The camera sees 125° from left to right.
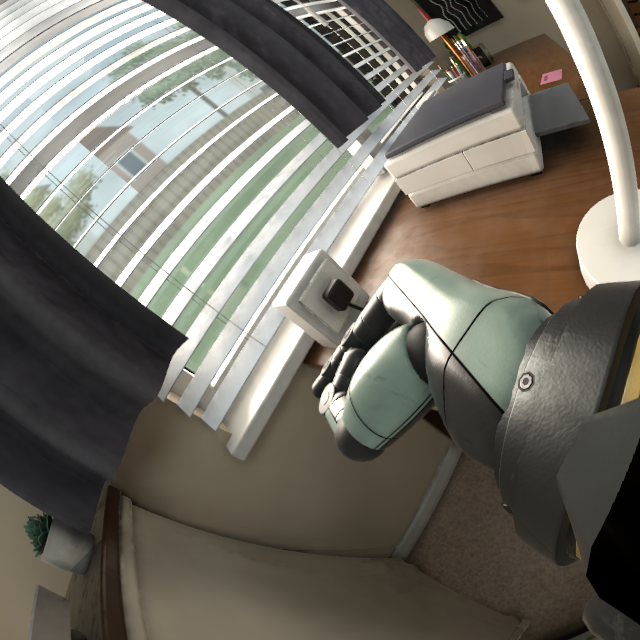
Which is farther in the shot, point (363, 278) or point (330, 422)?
point (363, 278)

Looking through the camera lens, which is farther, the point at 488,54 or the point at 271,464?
the point at 488,54

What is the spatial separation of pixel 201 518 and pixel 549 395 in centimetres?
60.5

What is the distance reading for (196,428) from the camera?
45.0cm

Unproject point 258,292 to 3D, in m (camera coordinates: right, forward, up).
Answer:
(-0.103, 0.484, 0.046)

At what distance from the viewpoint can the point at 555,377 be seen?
36 millimetres

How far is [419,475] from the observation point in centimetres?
78.8

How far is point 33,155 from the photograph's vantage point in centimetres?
25.9

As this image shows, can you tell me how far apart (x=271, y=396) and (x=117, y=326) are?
278 millimetres

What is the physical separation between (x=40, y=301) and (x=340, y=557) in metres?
0.820

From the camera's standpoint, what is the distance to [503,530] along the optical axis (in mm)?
612

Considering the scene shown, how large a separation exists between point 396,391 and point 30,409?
367mm

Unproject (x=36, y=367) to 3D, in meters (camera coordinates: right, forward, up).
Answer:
(-0.344, 0.234, -0.058)

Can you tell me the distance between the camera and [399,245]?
0.535 m

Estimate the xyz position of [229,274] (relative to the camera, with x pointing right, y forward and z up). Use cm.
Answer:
(-15.2, 47.3, 7.6)

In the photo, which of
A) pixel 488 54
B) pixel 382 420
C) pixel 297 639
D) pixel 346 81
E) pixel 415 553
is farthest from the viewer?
pixel 488 54

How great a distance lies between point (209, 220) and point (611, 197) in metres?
0.561

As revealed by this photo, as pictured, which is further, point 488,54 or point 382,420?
point 488,54

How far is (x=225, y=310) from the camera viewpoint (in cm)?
221.1

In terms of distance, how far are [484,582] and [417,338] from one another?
3.337 feet

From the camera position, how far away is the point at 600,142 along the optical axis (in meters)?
0.253

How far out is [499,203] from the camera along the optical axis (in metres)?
0.382

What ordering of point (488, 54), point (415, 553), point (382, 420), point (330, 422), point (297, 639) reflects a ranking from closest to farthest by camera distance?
1. point (382, 420)
2. point (330, 422)
3. point (297, 639)
4. point (415, 553)
5. point (488, 54)
